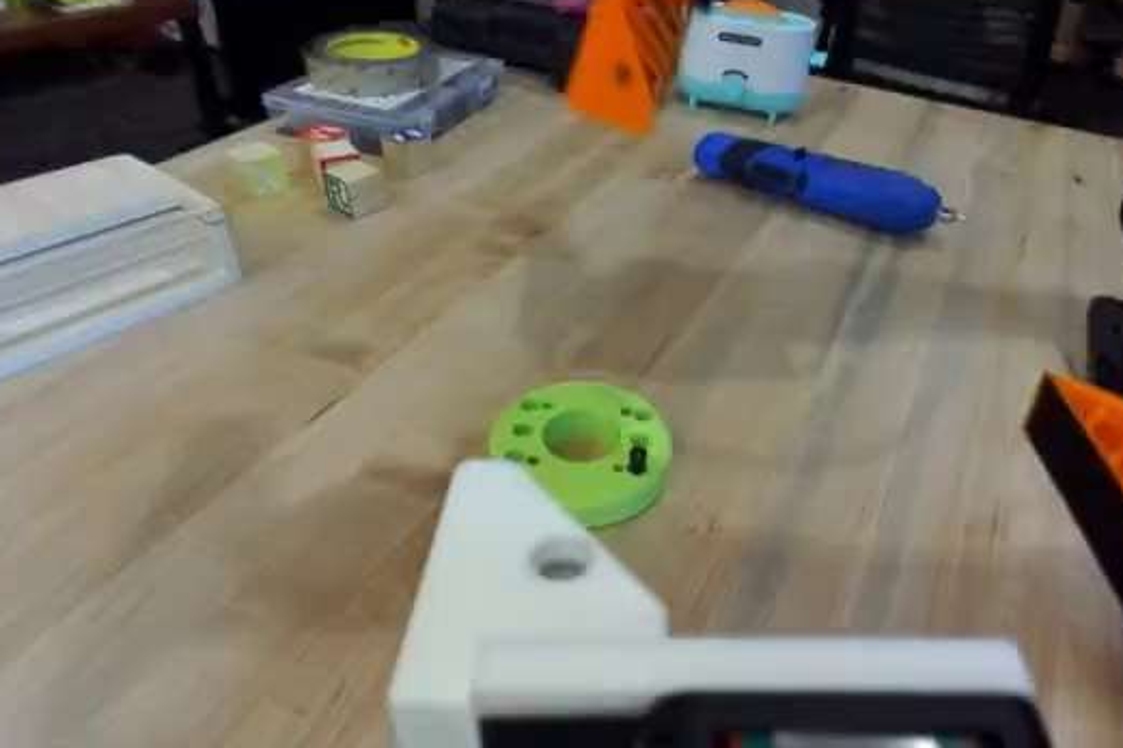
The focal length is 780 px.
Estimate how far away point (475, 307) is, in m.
0.496
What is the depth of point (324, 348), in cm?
45.0
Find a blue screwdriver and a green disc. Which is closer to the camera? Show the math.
Blue screwdriver: pixel (867, 195), depth ≈ 60.5 cm
Green disc: pixel (574, 432), depth ≈ 40.2 cm
Compare the depths: 40.2 < 60.5
Closer to the camera: green disc
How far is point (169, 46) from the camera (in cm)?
315.9
